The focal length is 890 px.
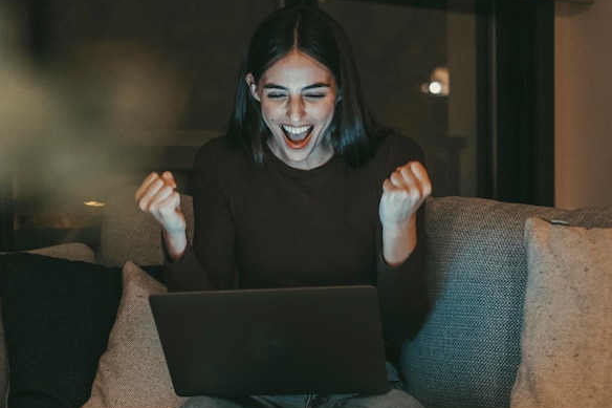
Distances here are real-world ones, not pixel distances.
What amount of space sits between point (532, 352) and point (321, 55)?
26.3 inches

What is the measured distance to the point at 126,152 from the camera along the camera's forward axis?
2.77m

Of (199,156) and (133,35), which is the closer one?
(199,156)

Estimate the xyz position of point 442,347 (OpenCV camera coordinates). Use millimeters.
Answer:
(261, 274, 1694)

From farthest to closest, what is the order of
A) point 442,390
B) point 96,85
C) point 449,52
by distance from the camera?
1. point 449,52
2. point 96,85
3. point 442,390

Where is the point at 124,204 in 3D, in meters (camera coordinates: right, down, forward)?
(-0.44, 0.00, 2.14)

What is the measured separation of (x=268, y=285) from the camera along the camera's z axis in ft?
5.61

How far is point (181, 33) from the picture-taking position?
2.84 m

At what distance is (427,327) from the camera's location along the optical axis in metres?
1.72

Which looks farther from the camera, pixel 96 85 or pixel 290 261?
pixel 96 85

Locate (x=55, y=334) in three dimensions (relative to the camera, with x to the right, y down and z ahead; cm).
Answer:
(-50, 26, 178)

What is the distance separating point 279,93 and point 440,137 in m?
1.75

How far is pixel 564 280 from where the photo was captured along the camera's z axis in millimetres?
1489

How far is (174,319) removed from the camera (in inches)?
52.9

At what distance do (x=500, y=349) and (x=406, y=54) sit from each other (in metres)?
1.79

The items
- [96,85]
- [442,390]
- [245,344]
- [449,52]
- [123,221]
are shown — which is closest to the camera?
[245,344]

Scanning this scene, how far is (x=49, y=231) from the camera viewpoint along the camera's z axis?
8.75ft

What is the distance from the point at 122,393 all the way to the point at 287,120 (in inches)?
24.0

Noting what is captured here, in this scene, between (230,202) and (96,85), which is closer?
(230,202)

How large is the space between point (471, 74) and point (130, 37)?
4.36 feet

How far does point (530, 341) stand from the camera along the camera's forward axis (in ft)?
4.86

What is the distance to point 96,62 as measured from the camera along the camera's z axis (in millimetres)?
2707

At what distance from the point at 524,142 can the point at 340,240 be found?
183 centimetres
